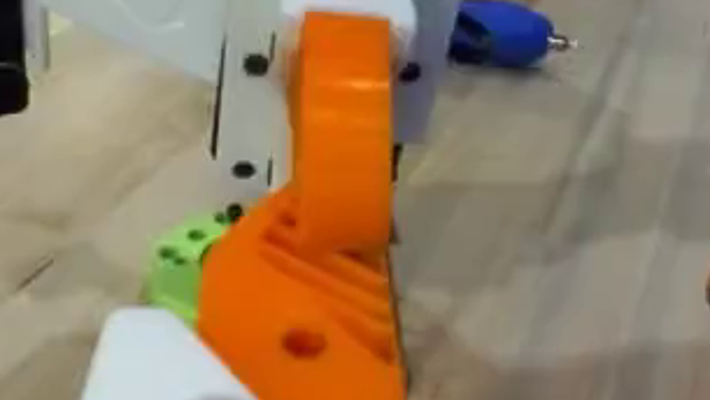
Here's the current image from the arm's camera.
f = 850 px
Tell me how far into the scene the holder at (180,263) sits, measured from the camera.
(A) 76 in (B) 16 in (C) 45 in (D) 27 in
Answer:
(B)
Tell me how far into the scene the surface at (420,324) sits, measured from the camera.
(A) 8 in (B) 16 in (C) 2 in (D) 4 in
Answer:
(B)
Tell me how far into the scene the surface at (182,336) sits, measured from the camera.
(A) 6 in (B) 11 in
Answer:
(A)
